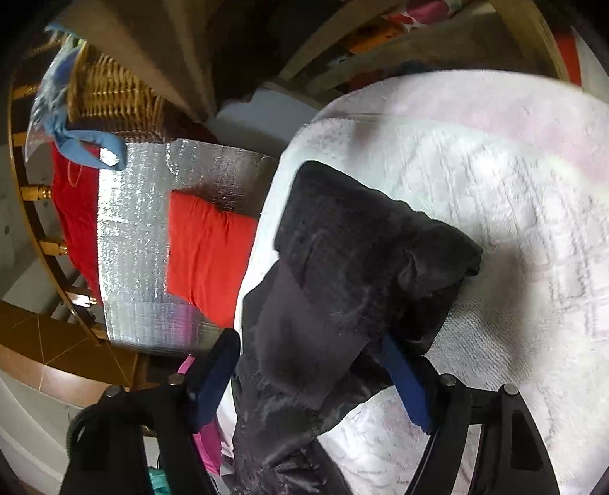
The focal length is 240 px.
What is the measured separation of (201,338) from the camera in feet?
3.33

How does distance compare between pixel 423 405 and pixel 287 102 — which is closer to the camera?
pixel 423 405

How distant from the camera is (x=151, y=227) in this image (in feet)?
2.42

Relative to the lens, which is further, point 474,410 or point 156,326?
point 156,326

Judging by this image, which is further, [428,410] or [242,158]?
[242,158]

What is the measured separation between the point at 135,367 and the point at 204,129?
3.495ft

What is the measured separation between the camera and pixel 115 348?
851 millimetres

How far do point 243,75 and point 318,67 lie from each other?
9.13 inches

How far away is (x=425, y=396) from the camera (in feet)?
0.19

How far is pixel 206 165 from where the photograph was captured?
718 millimetres

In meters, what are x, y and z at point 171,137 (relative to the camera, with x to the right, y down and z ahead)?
(-0.349, -0.295, 0.509)

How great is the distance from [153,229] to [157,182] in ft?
0.58

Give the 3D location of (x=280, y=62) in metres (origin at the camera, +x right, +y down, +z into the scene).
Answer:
(-0.072, -0.550, 0.549)

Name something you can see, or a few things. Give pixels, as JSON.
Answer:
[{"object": "sleeve", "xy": [366, 258]}]

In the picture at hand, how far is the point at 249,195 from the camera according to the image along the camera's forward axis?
81.9 centimetres

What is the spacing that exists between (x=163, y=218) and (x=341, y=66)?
2.404 feet

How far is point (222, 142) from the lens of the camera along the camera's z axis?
0.71 m

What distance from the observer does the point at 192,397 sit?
0.06 m
